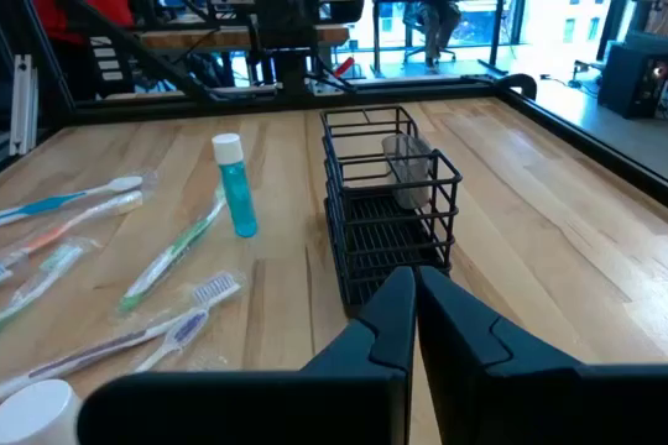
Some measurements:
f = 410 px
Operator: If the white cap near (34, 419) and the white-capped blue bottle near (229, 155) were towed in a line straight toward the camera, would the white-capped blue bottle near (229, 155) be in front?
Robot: no
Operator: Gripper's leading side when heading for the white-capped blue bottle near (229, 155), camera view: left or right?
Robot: left
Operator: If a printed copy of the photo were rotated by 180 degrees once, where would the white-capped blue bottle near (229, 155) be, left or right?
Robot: right
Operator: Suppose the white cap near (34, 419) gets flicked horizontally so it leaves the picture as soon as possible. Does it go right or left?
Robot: left
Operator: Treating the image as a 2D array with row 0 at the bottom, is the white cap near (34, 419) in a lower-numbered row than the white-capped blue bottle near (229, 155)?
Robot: yes
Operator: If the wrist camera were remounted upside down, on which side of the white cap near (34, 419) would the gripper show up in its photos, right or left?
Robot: left
